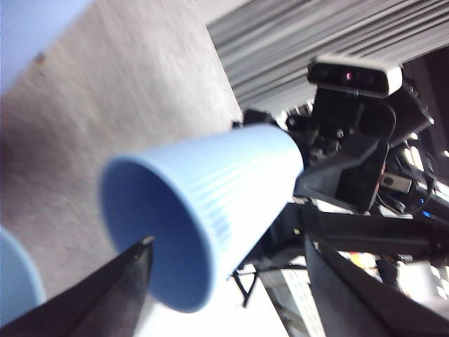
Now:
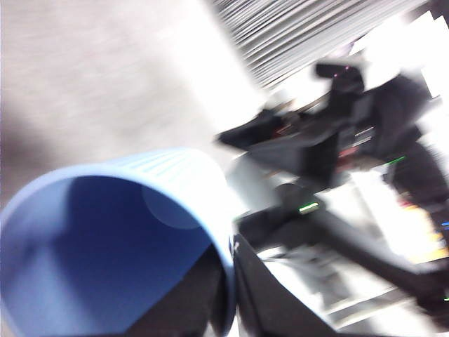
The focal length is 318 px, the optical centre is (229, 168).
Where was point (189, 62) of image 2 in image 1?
[187, 94]
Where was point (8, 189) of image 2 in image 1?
[54, 165]
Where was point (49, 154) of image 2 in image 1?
[86, 143]
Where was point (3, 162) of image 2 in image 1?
[52, 142]
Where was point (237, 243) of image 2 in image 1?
on the gripper
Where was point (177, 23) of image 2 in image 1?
[180, 60]
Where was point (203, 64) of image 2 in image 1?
[197, 98]
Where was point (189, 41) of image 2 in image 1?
[187, 77]
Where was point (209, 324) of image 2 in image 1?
on the gripper
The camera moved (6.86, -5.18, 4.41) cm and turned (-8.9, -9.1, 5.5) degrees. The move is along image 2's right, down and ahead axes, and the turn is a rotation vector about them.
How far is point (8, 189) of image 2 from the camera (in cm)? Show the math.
Match in image 1: (54, 165)
Lens distortion: small
Without the rotation = (54, 165) rotated by (8.9, 9.1, -5.5) degrees = (112, 131)
Parallax in x = 112 − 8 = 104 px
Pixels from centre = 112 − 229 = -117 px
Depth = (focal length × move right − pixels from centre × move ahead) ÷ parallax = (318 × 6.86 − (-117) × 4.41) ÷ 104 = (2181.48 − (-515.97)) ÷ 104 = 2697.45 ÷ 104 = 25.9 cm
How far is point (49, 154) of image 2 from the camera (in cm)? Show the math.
Match in image 1: (86, 143)
Lens distortion: small
Without the rotation = (86, 143) rotated by (8.9, 9.1, -5.5) degrees = (137, 106)
Parallax in x = 137 − 49 = 88 px
Pixels from centre = 137 − 229 = -92 px
Depth = (focal length × move right − pixels from centre × move ahead) ÷ parallax = (318 × 6.86 − (-92) × 4.41) ÷ 88 = (2181.48 − (-405.72)) ÷ 88 = 2587.2 ÷ 88 = 29.4 cm
